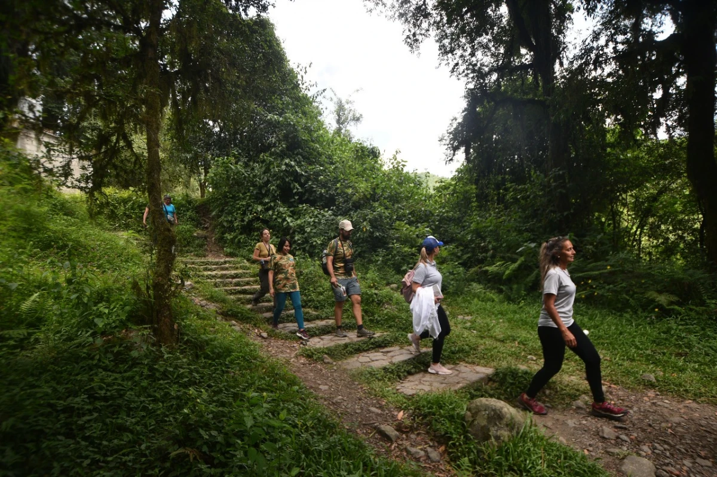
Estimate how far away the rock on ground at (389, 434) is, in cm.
396.4
